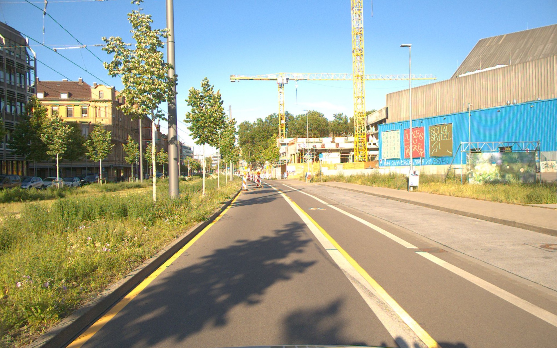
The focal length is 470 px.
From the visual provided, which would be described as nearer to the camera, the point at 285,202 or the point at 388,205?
the point at 388,205

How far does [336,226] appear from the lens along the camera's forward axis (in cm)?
1340

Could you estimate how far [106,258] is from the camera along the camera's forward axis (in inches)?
268

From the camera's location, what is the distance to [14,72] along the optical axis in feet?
217

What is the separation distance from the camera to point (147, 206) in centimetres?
1291

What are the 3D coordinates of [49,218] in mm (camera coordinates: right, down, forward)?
(-5493, 1053, 11013)

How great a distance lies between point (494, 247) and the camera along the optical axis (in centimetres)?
961

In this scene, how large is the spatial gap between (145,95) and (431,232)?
332 inches

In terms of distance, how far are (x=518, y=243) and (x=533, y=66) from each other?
2974 inches

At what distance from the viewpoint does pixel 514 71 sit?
7779cm

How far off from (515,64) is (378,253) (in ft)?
262

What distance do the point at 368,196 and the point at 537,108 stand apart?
1443 inches

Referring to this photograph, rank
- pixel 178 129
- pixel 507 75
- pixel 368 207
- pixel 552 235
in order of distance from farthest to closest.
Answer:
pixel 507 75 → pixel 368 207 → pixel 178 129 → pixel 552 235

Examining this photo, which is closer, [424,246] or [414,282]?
[414,282]

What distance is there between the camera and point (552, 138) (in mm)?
52211

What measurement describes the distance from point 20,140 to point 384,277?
189 feet

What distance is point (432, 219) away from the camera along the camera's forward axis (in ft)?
48.8

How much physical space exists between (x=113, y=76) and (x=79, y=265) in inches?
340

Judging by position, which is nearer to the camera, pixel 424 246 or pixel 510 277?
pixel 510 277

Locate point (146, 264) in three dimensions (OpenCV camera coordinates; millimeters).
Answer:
(-2091, 1367, 7182)

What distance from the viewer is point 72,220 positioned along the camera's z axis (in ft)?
36.8

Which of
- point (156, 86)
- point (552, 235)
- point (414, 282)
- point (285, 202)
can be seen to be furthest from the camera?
point (285, 202)

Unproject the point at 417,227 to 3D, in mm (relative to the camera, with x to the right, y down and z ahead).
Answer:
(3779, 1509, 13205)
